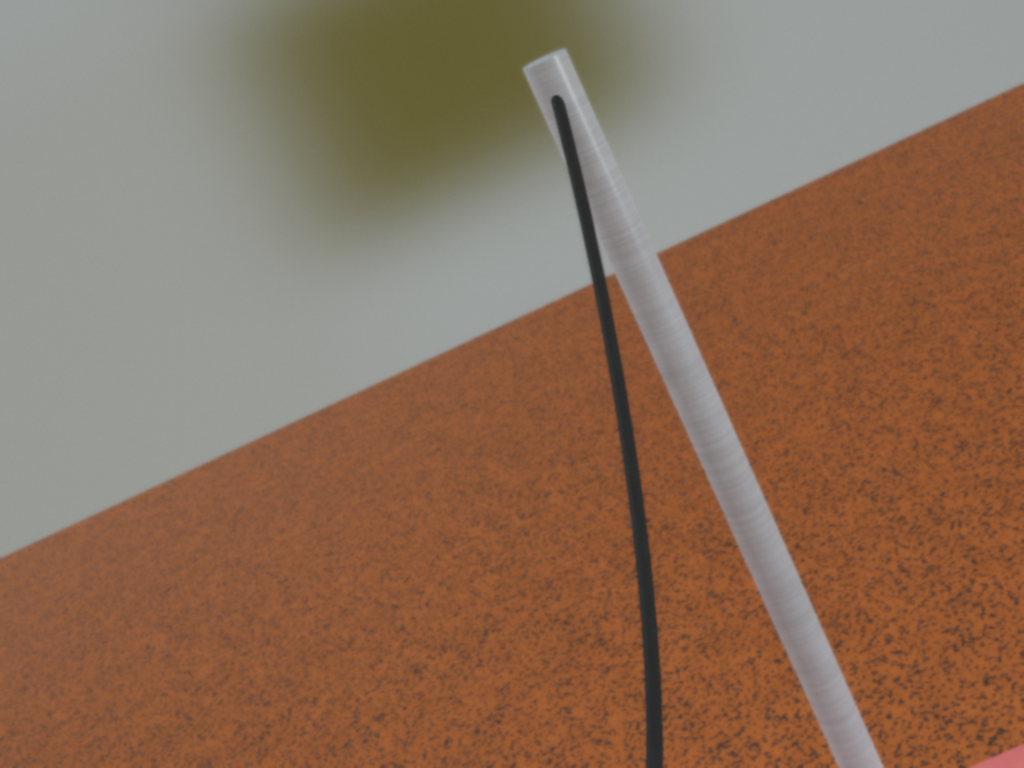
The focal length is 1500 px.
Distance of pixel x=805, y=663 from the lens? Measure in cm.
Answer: Roughly 61 cm
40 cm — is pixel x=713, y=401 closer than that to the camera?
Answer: Nope
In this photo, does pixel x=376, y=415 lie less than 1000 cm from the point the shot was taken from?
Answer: Yep
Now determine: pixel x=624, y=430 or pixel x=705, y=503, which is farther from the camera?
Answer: Pixel x=705, y=503
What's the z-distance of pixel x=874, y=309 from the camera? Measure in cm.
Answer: Roughly 350 cm
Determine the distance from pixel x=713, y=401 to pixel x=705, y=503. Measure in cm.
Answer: Roughly 239 cm
